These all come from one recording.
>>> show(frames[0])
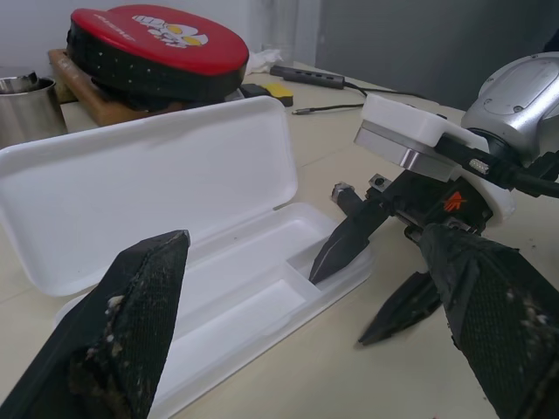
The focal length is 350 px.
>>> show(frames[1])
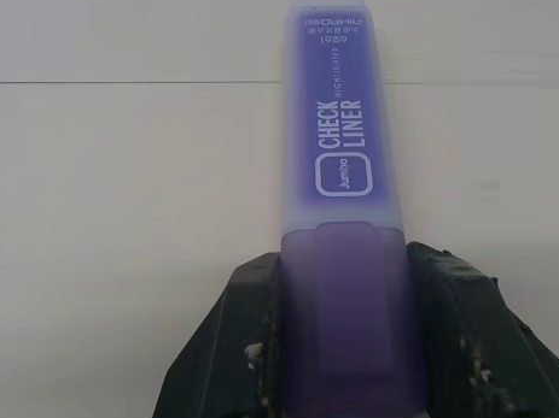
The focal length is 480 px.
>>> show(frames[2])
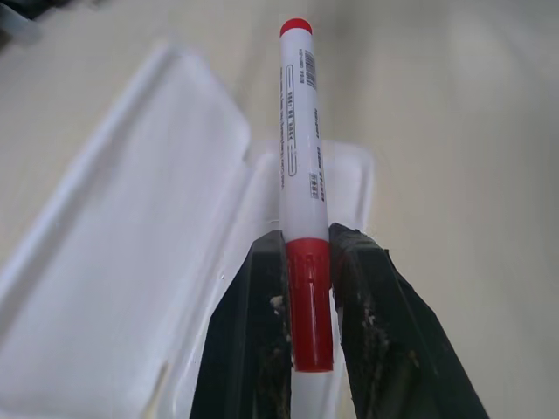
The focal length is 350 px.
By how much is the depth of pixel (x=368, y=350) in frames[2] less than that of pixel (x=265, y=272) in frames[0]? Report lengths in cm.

18.5

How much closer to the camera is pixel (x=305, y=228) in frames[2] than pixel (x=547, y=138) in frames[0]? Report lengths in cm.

9.0

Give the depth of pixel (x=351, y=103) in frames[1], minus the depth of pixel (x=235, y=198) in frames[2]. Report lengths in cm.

-12.5

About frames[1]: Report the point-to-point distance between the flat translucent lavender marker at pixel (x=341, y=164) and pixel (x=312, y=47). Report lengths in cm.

3.8

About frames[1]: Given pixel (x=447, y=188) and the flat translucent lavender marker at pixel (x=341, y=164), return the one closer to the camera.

flat translucent lavender marker at pixel (x=341, y=164)

